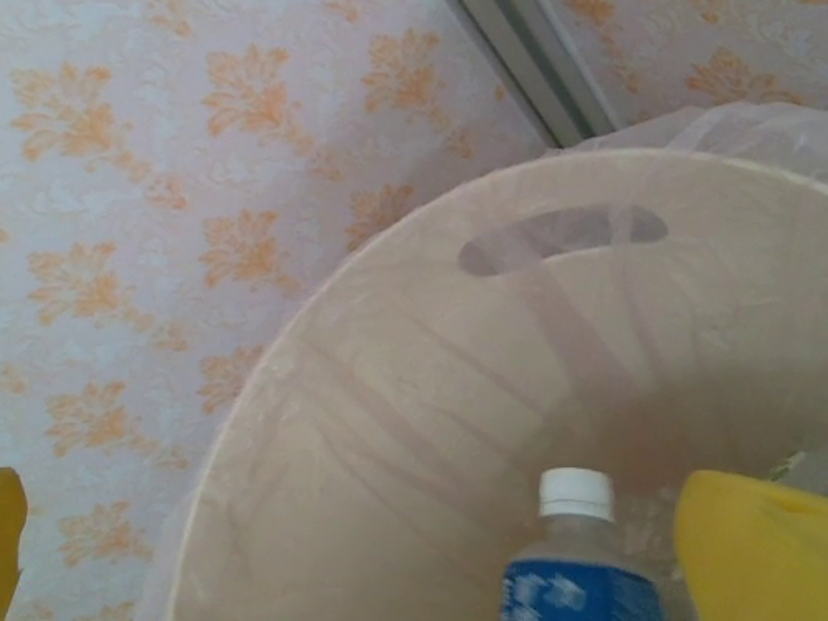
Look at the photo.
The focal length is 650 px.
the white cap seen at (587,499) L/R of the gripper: right
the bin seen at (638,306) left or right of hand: right
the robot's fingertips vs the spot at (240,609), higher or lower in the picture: higher
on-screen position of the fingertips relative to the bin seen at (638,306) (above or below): below
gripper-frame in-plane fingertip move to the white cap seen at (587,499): right 9.3cm / down 12.3cm
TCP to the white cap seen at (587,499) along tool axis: 11.7cm
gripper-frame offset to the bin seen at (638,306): right 13.0cm / down 7.4cm / forward 18.3cm
